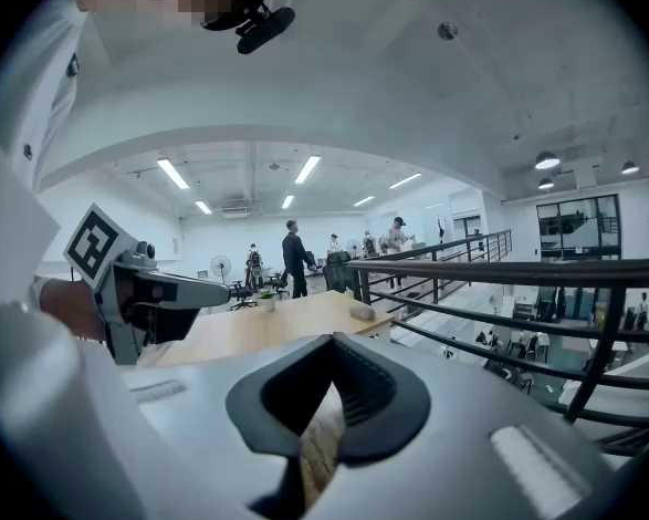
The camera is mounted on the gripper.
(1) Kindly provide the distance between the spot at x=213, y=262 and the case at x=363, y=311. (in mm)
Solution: Best guess: 6273 millimeters.
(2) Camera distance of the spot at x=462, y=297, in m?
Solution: Depth: 2.27 meters.
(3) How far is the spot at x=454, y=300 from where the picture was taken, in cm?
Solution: It's roughly 221 centimeters from the lens.
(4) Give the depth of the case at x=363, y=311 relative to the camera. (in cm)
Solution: 90 centimeters.
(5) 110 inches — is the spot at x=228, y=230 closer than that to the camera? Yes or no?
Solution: No.
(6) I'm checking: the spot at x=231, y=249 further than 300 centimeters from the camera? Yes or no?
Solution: Yes.
